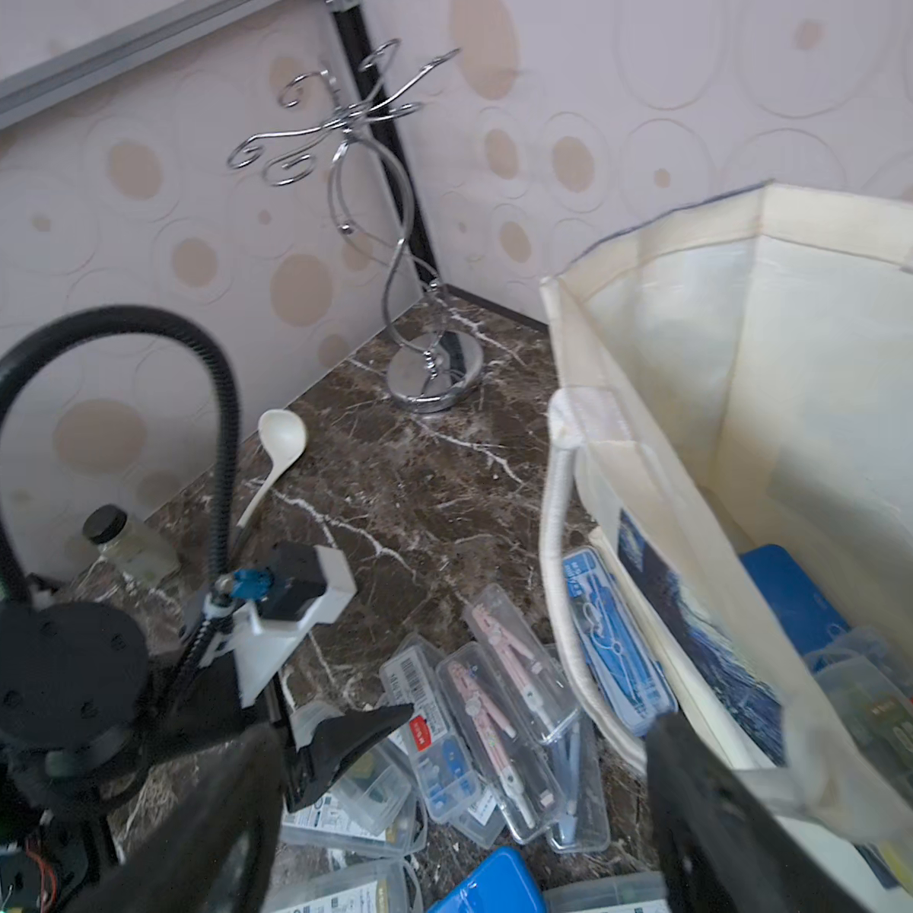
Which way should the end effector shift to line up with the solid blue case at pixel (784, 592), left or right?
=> right
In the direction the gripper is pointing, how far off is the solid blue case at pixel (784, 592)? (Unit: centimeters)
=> 25.8 cm
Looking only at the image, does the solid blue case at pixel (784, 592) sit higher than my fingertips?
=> yes
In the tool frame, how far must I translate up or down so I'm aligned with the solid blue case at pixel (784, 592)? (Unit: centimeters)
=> 18.7 cm down
